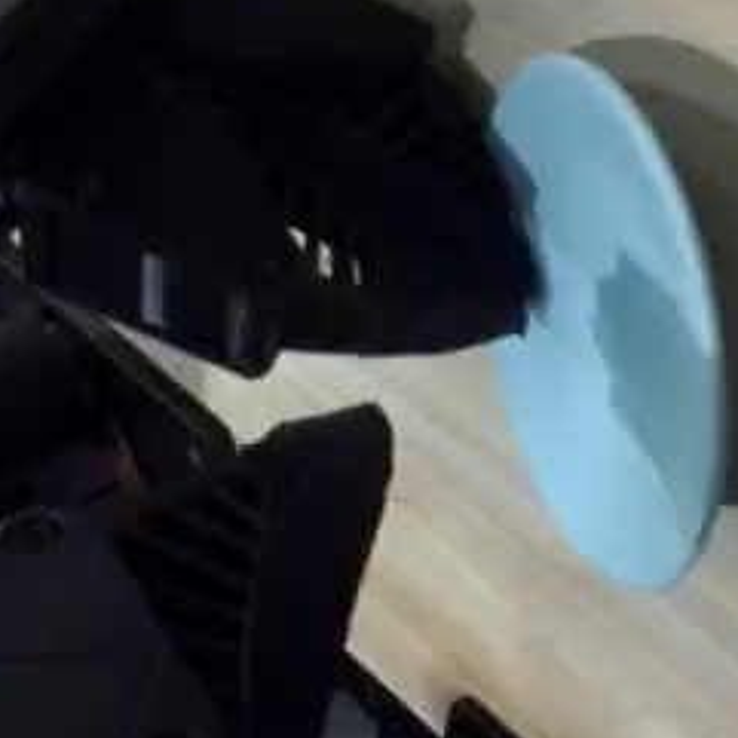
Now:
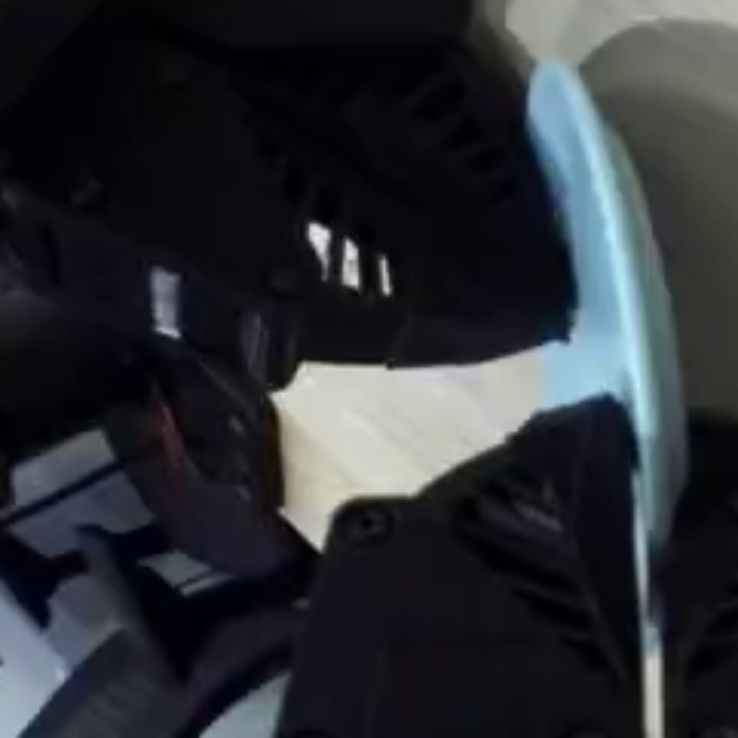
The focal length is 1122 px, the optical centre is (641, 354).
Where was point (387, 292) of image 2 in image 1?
[357, 283]
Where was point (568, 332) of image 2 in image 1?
[523, 326]
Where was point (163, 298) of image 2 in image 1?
[151, 289]
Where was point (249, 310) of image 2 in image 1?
[235, 293]
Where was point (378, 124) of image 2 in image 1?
[346, 137]
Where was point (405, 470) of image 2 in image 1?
hidden
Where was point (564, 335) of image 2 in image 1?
[521, 329]
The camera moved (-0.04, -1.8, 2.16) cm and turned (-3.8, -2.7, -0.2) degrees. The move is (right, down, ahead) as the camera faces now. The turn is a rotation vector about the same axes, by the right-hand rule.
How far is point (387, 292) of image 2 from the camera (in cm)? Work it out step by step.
Same point in image 1: (357, 283)
Lens distortion: small
With the camera's turn undone = (357, 283) rotated by (3.8, 2.7, 0.2) degrees = (411, 208)
Parallax in y = 208 - 292 = -84 px
Pixels from centre = 208 - 354 = -146 px
Depth = (focal length * move down - pixels from centre * move ahead) / parallax = (1122 * (-1.8) - (-146) * 2.16) / (-84) = (-2019.6 - (-315.36)) / (-84) = -1704.24 / (-84) = 20.3 cm
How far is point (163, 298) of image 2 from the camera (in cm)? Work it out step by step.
Same point in image 1: (151, 289)
Lens distortion: small
With the camera's turn undone = (151, 289) rotated by (3.8, 2.7, 0.2) degrees = (210, 214)
Parallax in y = 214 - 298 = -84 px
Pixels from centre = 214 - 354 = -140 px
Depth = (focal length * move down - pixels from centre * move ahead) / parallax = (1122 * (-1.8) - (-140) * 2.16) / (-84) = (-2019.6 - (-302.4)) / (-84) = -1717.2 / (-84) = 20.4 cm
